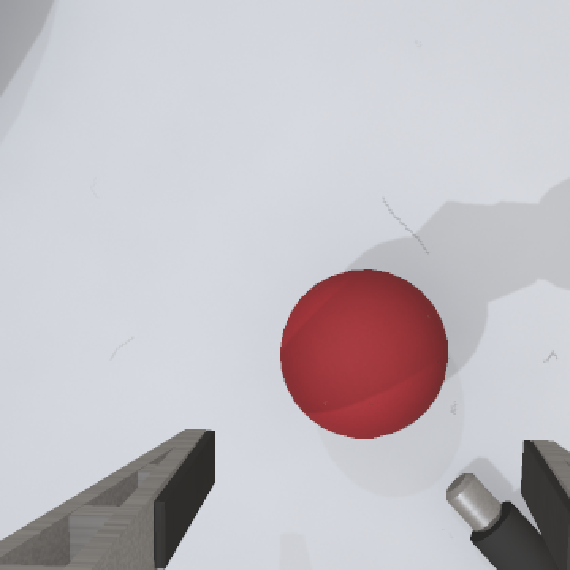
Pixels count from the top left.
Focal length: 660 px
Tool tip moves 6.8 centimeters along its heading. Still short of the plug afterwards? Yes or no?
no
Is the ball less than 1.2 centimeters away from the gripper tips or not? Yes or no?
no
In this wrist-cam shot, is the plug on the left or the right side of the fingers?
right
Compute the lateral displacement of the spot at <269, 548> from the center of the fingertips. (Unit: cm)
left: 3.0 centimeters
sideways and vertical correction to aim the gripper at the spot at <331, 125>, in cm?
left: 1.1 centimeters / up: 7.7 centimeters
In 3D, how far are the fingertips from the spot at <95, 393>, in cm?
10.5 centimeters
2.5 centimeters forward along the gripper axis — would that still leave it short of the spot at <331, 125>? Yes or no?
yes
